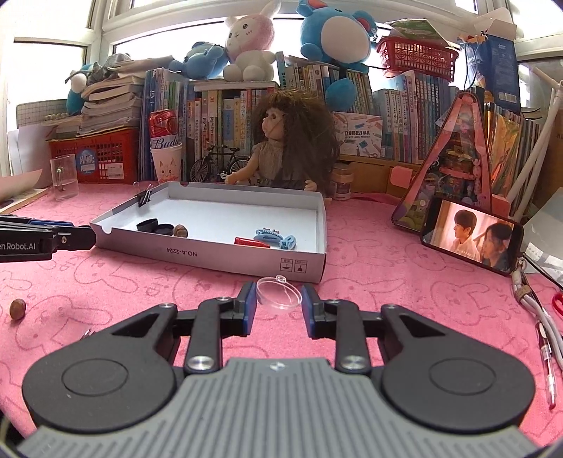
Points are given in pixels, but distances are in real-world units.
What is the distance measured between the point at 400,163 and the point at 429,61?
289mm

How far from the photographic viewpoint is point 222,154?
616mm

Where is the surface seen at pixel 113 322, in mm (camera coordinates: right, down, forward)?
(-143, 84, 183)

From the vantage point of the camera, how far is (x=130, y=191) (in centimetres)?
54.4

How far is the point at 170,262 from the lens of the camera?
0.916ft

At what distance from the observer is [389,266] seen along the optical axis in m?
0.302

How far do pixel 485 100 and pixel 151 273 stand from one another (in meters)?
0.785

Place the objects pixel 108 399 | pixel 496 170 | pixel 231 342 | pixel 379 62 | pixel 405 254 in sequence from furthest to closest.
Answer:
pixel 379 62 > pixel 496 170 > pixel 405 254 > pixel 231 342 > pixel 108 399

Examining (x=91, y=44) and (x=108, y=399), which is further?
(x=91, y=44)

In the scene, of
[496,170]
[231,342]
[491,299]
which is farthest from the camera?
[496,170]

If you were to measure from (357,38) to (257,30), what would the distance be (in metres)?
0.259

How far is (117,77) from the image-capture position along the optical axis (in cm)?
59.8

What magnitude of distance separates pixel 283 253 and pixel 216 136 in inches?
18.18

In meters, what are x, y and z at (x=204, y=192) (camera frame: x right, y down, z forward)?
(-0.141, -0.061, 0.483)

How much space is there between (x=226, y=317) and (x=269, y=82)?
0.574 m

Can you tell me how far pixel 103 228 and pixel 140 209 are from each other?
125 mm

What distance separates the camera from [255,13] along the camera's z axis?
565 millimetres

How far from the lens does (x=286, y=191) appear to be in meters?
0.464

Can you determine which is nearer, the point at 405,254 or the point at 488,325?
the point at 488,325

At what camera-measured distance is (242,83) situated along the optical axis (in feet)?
1.821

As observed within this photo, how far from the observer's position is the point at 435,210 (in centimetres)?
35.1

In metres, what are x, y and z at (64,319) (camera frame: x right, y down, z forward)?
(-0.198, 0.087, 0.169)
